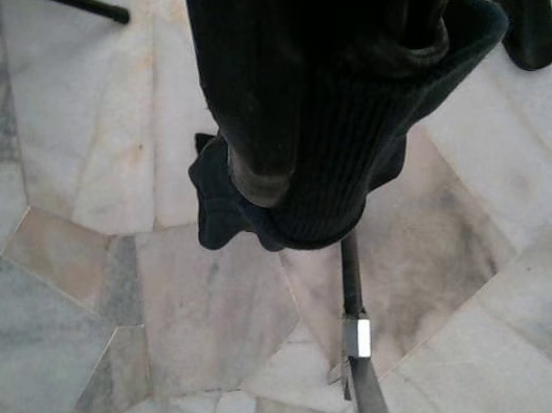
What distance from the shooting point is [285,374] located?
694 millimetres

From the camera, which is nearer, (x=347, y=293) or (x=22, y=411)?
(x=347, y=293)

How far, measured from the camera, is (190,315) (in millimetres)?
699

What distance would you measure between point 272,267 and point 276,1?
0.610 meters

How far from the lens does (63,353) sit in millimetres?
734

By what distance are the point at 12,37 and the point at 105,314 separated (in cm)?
46.8

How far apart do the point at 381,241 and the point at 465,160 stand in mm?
168

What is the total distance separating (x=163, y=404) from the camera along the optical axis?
0.728 m

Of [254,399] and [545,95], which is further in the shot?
[254,399]

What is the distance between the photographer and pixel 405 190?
2.085 feet

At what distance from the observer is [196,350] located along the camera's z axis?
2.318ft

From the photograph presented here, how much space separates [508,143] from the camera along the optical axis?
0.613 metres

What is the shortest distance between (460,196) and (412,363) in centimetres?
27.9

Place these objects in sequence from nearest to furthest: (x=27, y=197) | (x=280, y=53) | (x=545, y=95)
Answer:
(x=280, y=53) < (x=545, y=95) < (x=27, y=197)

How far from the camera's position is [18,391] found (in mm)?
756

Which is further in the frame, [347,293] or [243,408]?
[243,408]

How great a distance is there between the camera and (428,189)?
24.89 inches

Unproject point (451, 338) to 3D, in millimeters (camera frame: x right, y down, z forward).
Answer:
(280, 210, 659)

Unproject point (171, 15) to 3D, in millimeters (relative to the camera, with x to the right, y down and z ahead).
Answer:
(-155, -283, 634)

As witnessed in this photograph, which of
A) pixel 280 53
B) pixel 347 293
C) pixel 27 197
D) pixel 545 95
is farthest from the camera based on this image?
pixel 27 197

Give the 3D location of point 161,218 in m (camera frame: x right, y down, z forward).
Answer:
(-0.186, 0.019, 0.681)

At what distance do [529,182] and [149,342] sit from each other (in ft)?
2.153

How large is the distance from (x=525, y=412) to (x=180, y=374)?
0.576m
